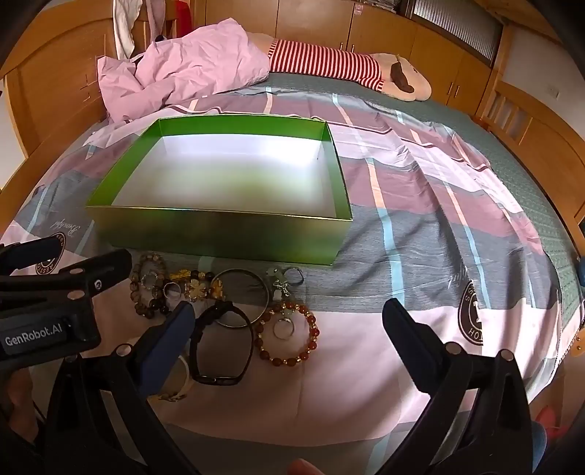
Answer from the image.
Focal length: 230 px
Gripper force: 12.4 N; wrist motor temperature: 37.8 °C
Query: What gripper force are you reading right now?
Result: My gripper force reads 12.4 N.
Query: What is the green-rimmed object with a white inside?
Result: An open, empty box
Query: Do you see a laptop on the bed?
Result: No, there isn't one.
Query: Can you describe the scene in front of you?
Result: I see a striped, patterned cover with a pile of bracelets and rings lying in front of an open box. Behind the box are a crumpled pink cloth and a long striped cushion, with wooden cabinets at the back. Black gripper parts show at the left and bottom edges of my view.
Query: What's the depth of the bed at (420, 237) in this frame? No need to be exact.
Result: 27 centimetres
